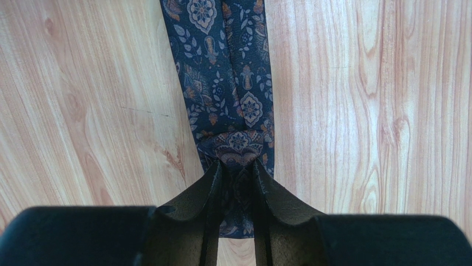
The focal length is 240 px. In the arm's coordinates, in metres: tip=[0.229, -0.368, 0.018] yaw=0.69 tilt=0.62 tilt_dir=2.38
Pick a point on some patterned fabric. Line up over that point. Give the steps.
Patterned fabric: pixel (217, 30)
Where the gripper would land: (238, 165)
Error right in the picture ≈ -0.011 m
Error up in the picture ≈ 0.078 m
Picture right, in the arm's axes = (cos(yaw), sin(yaw)) = (cos(0.69), sin(0.69)) = (0.771, 0.637)
Picture up, in the arm's axes = (-sin(yaw), cos(yaw)) = (-0.637, 0.771)
Move = error right * picture right + error up * picture up = -0.011 * (0.771, 0.637) + 0.078 * (-0.637, 0.771) = (-0.058, 0.053) m
New position = tip + move = (0.229, -0.368) + (-0.058, 0.053) = (0.171, -0.315) m
Length of the move = sqrt((-0.058)^2 + 0.053^2) = 0.079 m
Lined up already (within 0.02 m)? 0.079 >= 0.02, so no
